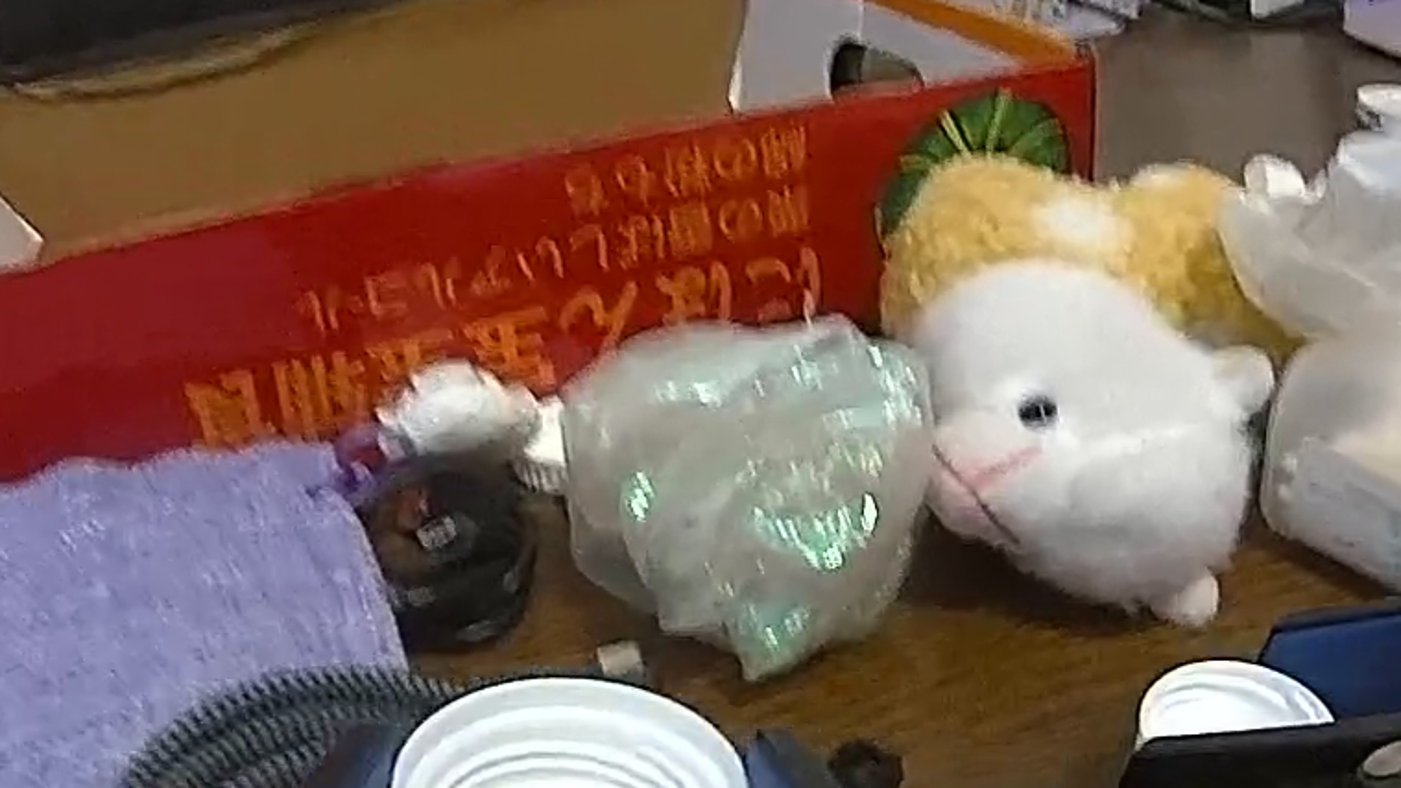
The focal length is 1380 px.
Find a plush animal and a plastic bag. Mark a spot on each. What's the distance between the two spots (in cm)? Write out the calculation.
Plush animal: pixel (1095, 440), depth ≈ 22.3 cm
Plastic bag: pixel (746, 473), depth ≈ 22.1 cm
Difference across the image ≈ 6.1 cm
Depth difference = 22.3 - 22.1 = 0.2 cm
Distance = sqrt(difference across the image^2 + depth difference^2) = sqrt(6.1^2 + 0.2^2) = 6.1 cm
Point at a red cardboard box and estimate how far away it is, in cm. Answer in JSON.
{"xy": [519, 172], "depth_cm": 28.8}
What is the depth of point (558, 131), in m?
0.527
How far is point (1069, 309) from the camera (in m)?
0.249
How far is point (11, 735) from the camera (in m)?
0.201
